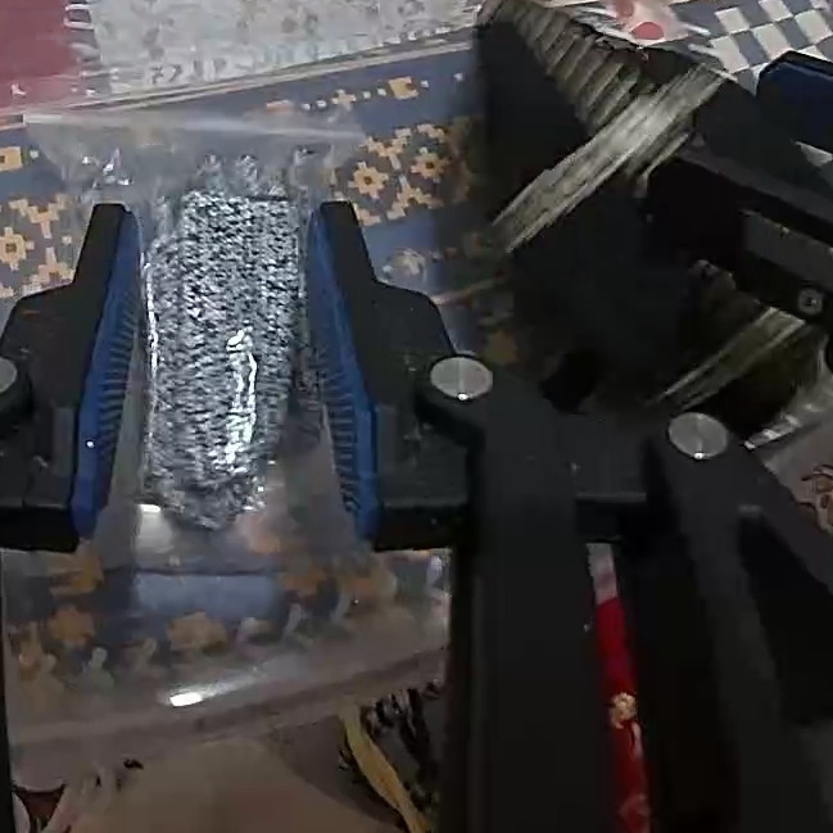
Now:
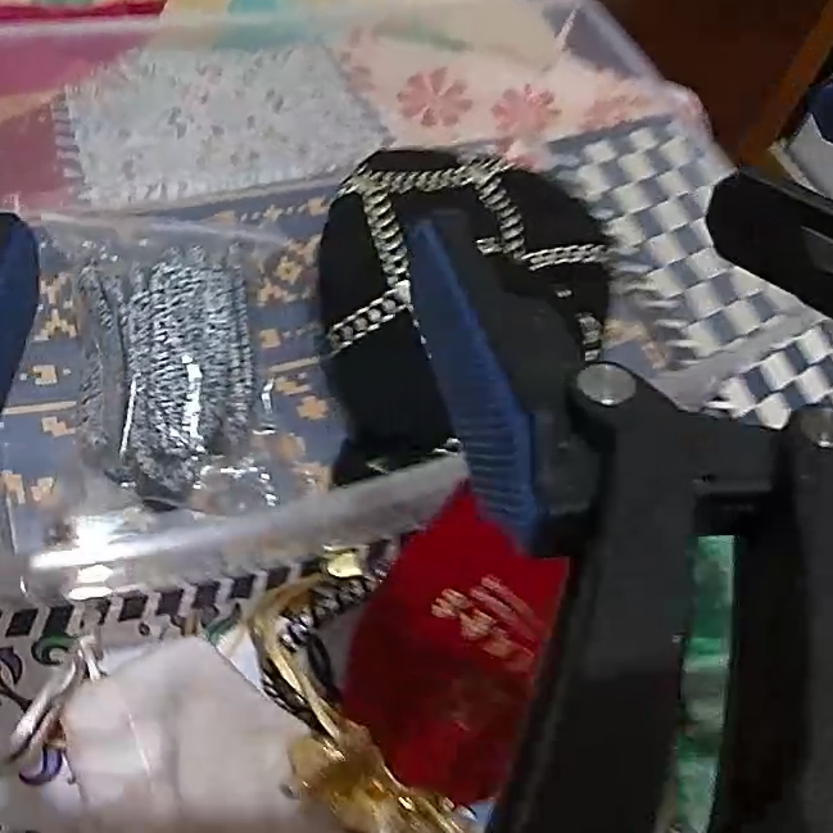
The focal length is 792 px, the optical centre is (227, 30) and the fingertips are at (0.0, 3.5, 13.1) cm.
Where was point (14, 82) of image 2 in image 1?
out of view
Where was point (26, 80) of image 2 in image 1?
out of view
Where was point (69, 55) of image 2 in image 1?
out of view
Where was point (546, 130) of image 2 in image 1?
out of view
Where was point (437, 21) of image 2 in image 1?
out of view
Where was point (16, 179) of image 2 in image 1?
[14, 59]
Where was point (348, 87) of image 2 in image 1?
out of view
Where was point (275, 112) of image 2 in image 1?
out of view
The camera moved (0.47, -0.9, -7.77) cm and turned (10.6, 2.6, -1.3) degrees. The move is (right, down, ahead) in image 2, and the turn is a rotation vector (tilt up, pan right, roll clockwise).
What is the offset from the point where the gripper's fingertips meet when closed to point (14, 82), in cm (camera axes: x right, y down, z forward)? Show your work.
Match in image 1: out of view, so can't triangulate
Depth by eye ≈ 25.0 cm
Right of the camera ≈ -6.9 cm
Down from the camera ≈ 1.7 cm
From the fingertips = (right, down, depth) − fingertips = (-6.9, 1.7, 25.0) − (0.0, 3.5, 13.1) = (-6.9, -1.8, 11.9) cm
Between the fingers? no
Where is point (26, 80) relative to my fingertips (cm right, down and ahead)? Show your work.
Match in image 1: out of view, so can't triangulate
Depth by eye ≈ 25.1 cm
Right of the camera = (x − centre x) × depth / focal length = (26 − 227) × 25.1 / 792 = -6.4 cm
Down from the camera = (y − centre y) × depth / focal length = (80 − 30) × 25.1 / 792 = 1.6 cm
From the fingertips = (right, down, depth) − fingertips = (-6.4, 1.6, 25.1) − (0.0, 3.5, 13.1) = (-6.4, -1.9, 12.0) cm
Between the fingers? no
